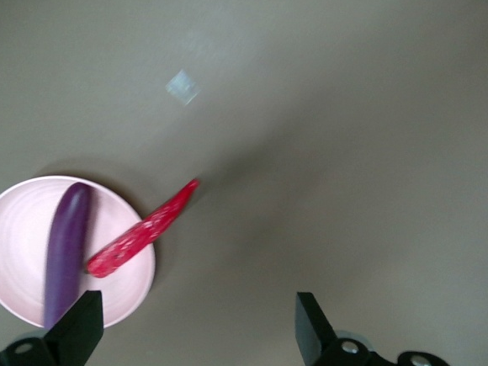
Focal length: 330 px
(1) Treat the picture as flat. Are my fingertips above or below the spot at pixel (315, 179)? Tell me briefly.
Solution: The fingertips appear below the spot at pixel (315, 179) in the picture.
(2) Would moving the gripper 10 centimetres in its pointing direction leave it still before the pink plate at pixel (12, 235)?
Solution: yes
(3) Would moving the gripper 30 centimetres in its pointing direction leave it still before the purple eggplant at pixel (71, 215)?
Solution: no
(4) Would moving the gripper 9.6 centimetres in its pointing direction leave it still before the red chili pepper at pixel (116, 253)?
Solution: yes
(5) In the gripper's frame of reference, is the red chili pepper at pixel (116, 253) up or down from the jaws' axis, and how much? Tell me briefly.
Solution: Move 4.2 centimetres down.
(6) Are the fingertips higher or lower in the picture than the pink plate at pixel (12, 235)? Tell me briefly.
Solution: In the picture, the fingertips appear lower than the pink plate at pixel (12, 235).
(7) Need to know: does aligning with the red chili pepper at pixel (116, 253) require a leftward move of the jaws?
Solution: yes
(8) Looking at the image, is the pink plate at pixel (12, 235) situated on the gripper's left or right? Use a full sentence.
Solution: Relative to my fingers, the pink plate at pixel (12, 235) is on my left.
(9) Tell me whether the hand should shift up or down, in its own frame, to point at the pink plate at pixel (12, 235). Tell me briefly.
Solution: You'd move down.
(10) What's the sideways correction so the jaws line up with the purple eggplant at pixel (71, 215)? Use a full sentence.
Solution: Laterally, the purple eggplant at pixel (71, 215) lies away from the gripper tips by 14.9 centimetres to the left.
